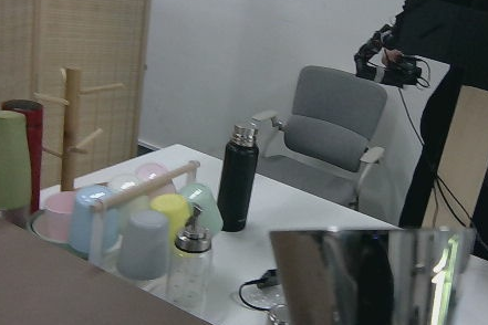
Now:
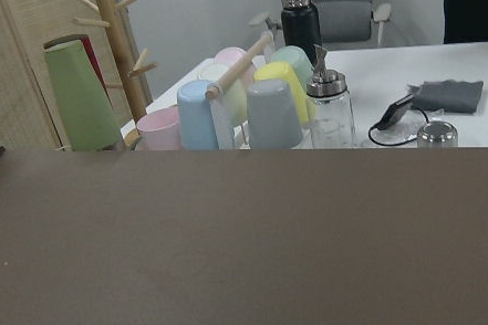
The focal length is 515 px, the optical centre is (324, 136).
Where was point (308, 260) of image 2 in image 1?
out of view
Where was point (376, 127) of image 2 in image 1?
[253, 283]
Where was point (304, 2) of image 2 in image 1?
[248, 144]
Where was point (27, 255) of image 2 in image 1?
out of view
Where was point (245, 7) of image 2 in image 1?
[261, 97]
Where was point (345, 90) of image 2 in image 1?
[209, 251]
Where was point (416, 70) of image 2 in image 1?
hidden
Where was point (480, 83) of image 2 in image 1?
hidden
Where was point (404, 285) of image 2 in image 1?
out of view
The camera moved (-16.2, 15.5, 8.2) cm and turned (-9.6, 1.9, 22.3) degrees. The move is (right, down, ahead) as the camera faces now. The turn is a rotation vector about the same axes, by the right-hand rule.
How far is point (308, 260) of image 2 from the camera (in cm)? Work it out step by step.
In image 1: out of view, so can't triangulate
Estimated depth ~ 44.4 cm
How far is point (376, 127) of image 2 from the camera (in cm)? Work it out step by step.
In image 1: (253, 283)
Lens distortion: small
Without the rotation = (253, 283) rotated by (9.6, -1.9, -22.3) degrees = (282, 214)
Disparity in x = 282 - 376 = -94 px
Pixels from centre = 282 - 324 = -42 px
Depth = (focal length * move right - pixels from centre * move ahead) / disparity = (515 * (-16.2) - (-42) * 8.2) / (-94) = (-8343 - (-344.4)) / (-94) = -7998.6 / (-94) = 85.1 cm
